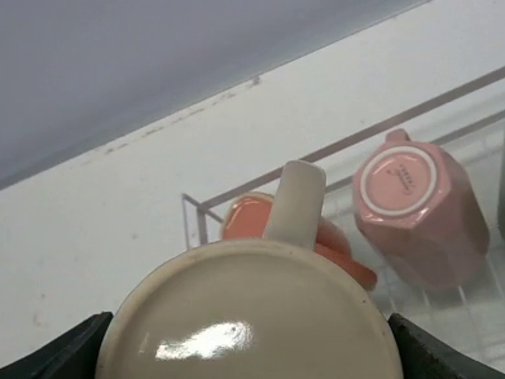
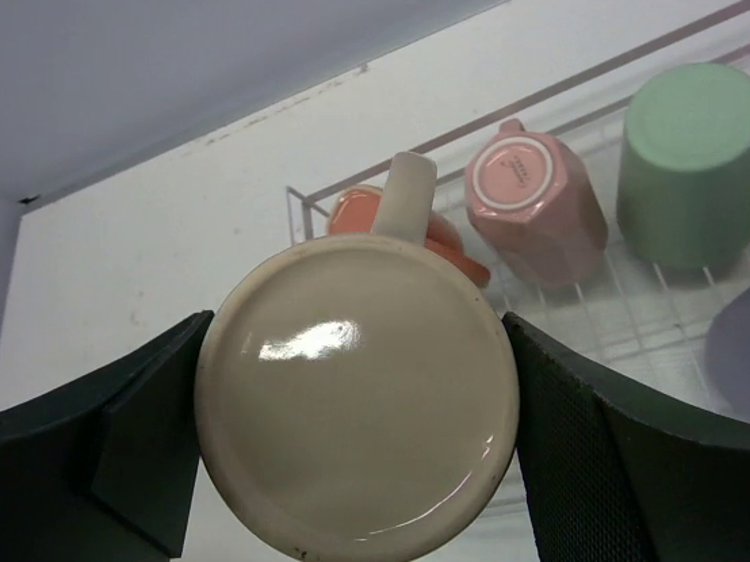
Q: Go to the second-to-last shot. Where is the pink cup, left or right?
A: right
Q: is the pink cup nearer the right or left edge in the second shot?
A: right
